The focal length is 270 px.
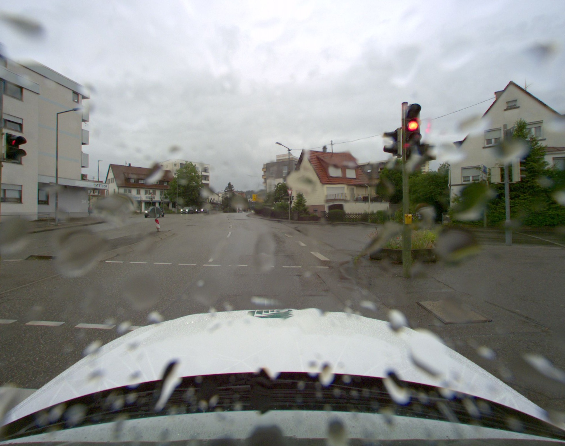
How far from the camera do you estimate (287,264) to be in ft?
23.6

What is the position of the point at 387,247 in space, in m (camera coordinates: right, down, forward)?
(2.71, 0.61, 7.34)

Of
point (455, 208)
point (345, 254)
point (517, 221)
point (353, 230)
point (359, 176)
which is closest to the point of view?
point (345, 254)

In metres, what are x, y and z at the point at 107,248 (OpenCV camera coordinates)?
(-5.78, 0.82, 8.64)

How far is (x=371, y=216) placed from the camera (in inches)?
1114

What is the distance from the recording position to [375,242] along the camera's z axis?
7.85 metres

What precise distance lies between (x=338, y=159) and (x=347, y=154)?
3.32 meters

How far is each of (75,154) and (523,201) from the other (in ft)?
135

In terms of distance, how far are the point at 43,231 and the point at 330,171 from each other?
92.5 ft

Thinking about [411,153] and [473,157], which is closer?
[411,153]

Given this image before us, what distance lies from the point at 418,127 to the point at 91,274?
7.66 m

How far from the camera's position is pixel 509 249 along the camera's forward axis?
885 cm

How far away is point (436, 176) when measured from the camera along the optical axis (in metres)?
29.5

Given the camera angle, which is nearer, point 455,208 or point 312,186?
point 455,208

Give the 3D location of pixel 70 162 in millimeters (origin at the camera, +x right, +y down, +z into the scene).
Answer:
(-23548, -6573, 28291)

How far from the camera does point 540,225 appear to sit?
18.9m

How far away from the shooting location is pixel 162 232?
46.7 ft

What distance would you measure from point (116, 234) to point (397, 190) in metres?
36.4

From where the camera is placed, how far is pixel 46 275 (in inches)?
227

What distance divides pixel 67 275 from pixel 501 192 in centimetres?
2520

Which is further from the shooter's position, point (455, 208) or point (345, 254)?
point (455, 208)

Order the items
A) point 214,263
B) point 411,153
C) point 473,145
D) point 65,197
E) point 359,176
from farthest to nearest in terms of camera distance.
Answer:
point 359,176 → point 65,197 → point 473,145 → point 214,263 → point 411,153

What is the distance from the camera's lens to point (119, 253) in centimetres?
830
